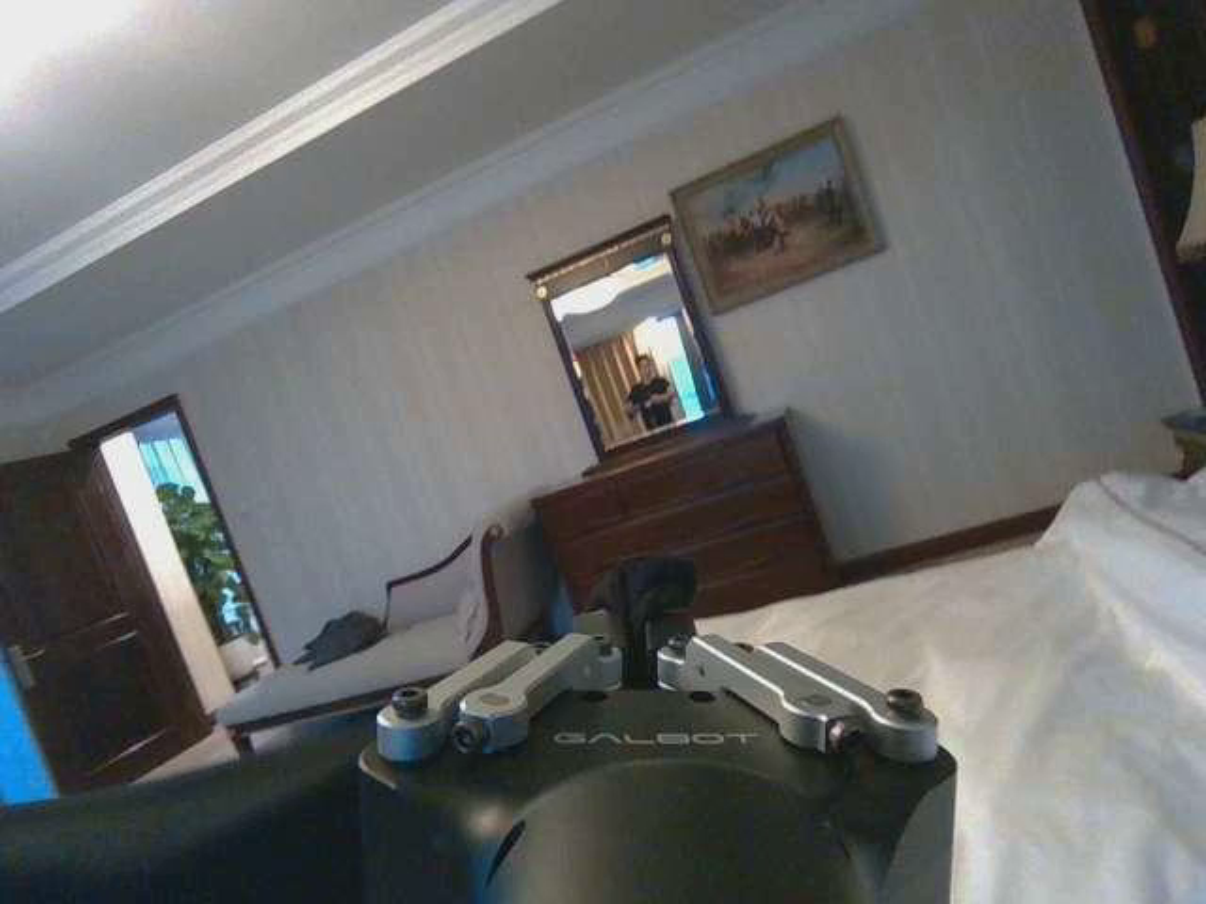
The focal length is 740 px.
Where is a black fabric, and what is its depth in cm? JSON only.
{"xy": [353, 631], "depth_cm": 391.1}
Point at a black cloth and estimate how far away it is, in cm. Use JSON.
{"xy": [654, 413], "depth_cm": 356.5}
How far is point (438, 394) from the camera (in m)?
3.90
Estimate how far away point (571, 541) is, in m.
3.28
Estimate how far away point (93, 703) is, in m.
4.29
